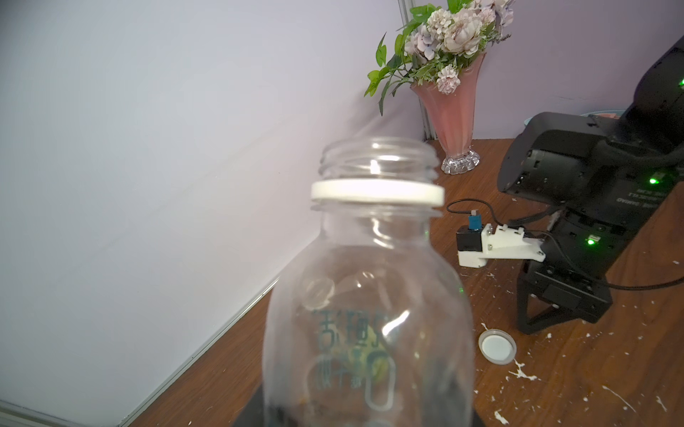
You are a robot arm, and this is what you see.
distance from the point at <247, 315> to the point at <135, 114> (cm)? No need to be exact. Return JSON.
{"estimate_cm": 43}
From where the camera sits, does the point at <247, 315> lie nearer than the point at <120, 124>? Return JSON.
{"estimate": false}
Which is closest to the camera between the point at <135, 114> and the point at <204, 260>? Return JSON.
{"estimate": "point at <135, 114>"}
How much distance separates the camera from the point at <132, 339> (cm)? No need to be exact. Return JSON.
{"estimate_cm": 51}
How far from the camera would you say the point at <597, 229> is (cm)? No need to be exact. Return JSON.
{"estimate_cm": 22}
